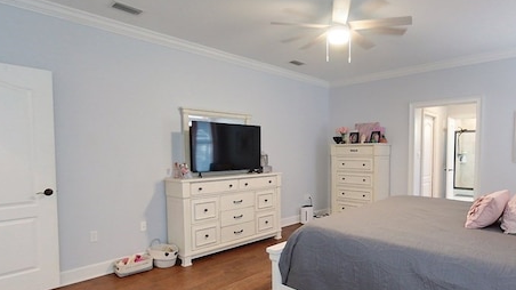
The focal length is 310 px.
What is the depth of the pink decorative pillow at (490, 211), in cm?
194.0
